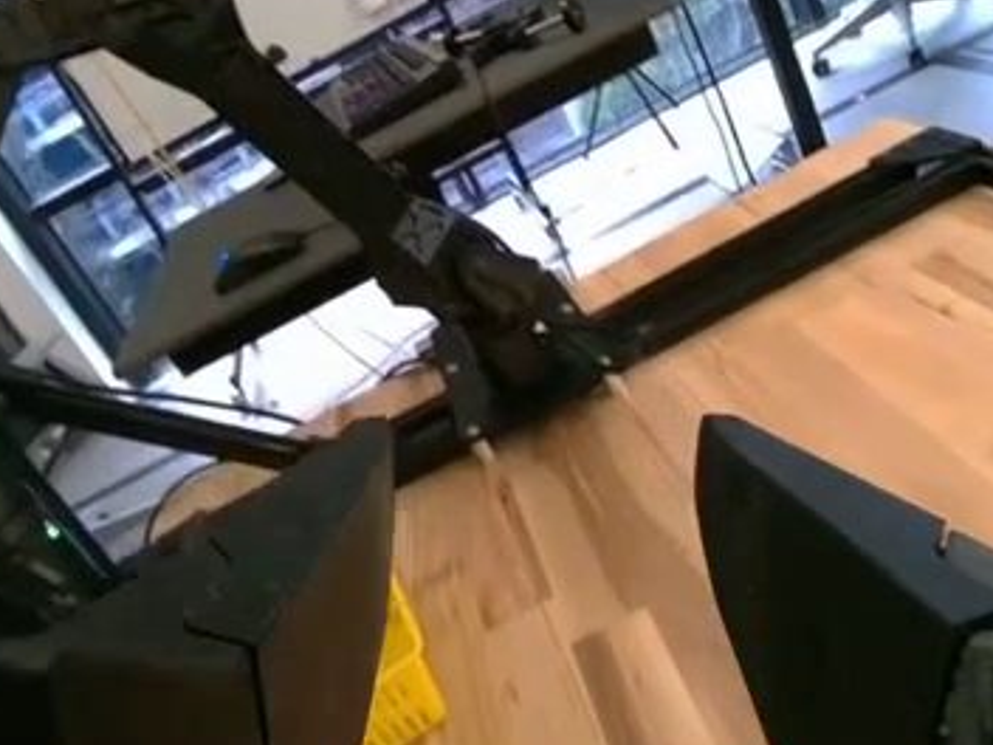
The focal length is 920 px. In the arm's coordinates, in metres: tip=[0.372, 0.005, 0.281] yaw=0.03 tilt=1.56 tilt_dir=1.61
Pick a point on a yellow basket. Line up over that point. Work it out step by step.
Yellow basket: pixel (407, 701)
Spot straight below the gripper: below the image
Offset right in the image ≈ -0.170 m
Offset up in the image ≈ 0.255 m
Image right, in the arm's axes = (cos(yaw), sin(yaw)) = (cos(0.03), sin(0.03)) = (1.000, 0.030)
Image up, in the arm's axes = (-sin(yaw), cos(yaw)) = (-0.030, 1.000)
Move = offset right * image right + offset up * image up = -0.170 * (1.000, 0.030) + 0.255 * (-0.030, 1.000) = (-0.178, 0.250) m
Target = tip + move = (0.372, 0.005) + (-0.178, 0.250) = (0.194, 0.255) m
Length of the move = sqrt((-0.178)^2 + 0.250^2) = 0.307 m
Lined up already (within 0.02 m)? 0.307 >= 0.02, so no
